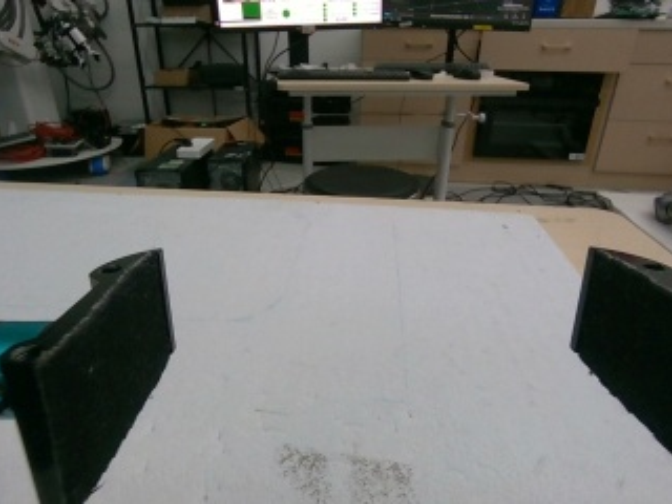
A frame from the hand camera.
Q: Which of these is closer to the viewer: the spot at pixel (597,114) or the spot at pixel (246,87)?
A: the spot at pixel (597,114)
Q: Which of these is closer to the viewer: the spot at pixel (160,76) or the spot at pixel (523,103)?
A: the spot at pixel (523,103)
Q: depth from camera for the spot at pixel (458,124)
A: 252 cm
